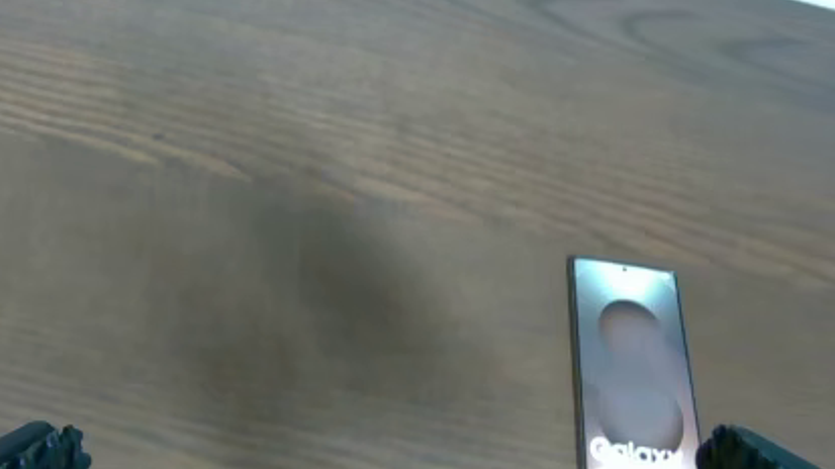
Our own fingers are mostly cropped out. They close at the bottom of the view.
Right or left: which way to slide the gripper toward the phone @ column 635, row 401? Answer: Right
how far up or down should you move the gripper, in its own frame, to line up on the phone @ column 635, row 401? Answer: 20.0 cm down
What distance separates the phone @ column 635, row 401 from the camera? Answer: ~40.4 cm
